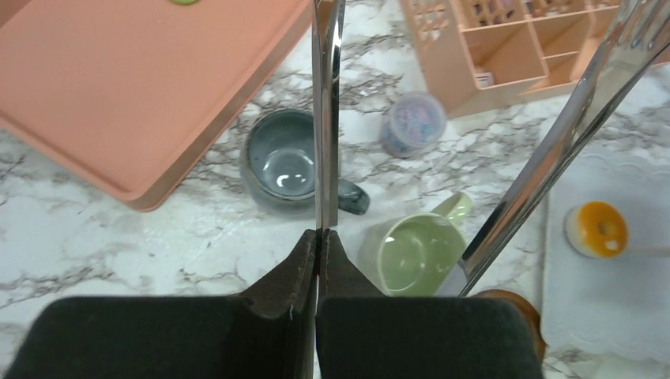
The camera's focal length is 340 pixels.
depth reading for the spot at (389, 95) (millimeters):
408
distant one of the spot at (501, 178), the spot at (148, 293):
spot at (501, 178)
the spot at (208, 100) ↔ the spot at (148, 293) distance (millimeters):
202
line length the spot at (501, 178) to the spot at (389, 95) (millimeters):
171
camera range to the spot at (453, 311) (millimeters):
34
real distance the spot at (453, 311) to the spot at (139, 66) (millimeters):
405
the spot at (212, 175) camera depth (millimeters):
359
the spot at (139, 66) z distance from camera (millimeters):
347
